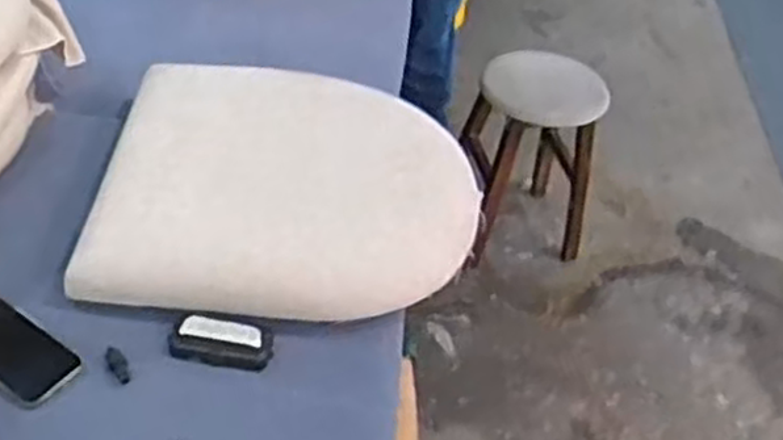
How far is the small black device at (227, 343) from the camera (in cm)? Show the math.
Endpoints: (170, 334), (273, 351)
Actual span ≈ 11.2 cm
Span in pixels = sqrt((273 - 170)^2 + (351 - 334)^2) = 104 px
Focal length ≈ 950 px
Depth = focal length * actual span / span in pixels = 950 * 11.2 / 104 = 102.3 cm
